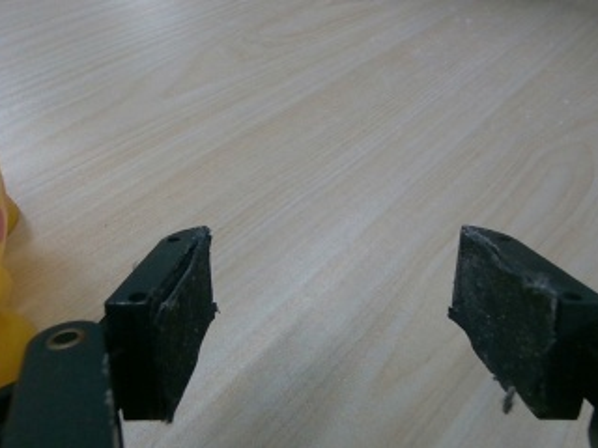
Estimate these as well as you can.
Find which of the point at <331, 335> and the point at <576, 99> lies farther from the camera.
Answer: The point at <576, 99>
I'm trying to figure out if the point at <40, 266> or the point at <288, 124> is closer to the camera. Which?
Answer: The point at <40, 266>
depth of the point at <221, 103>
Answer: 0.222 meters
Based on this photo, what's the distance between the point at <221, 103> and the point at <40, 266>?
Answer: 0.121 meters
